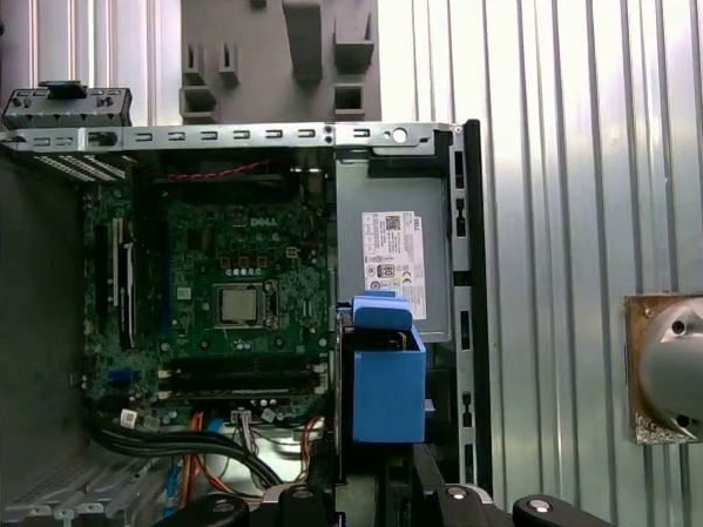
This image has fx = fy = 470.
Q: What's the depth of the disk at (387, 379) in this frame in inches? Round it. Number only.
A: 5
Q: What is the distance between the camera and the spot at pixel (681, 376) in inches? Round it. Number only.
A: 17
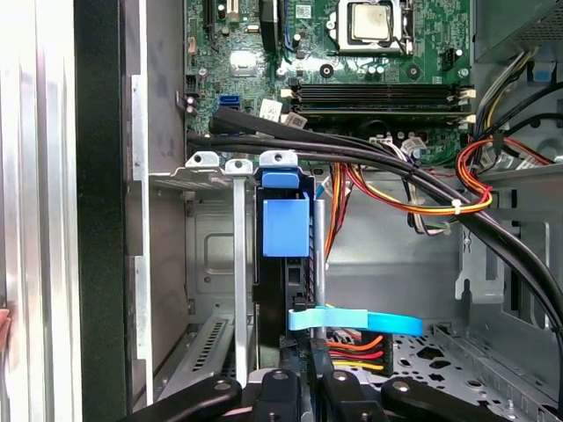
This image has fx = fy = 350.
Q: What's the depth of the disk at (286, 225) in this frame in inches? Round it. Number only.
A: 6
Q: What is the distance between the camera and the drive cage at (210, 168) in inches? Round it. Number only.
A: 6
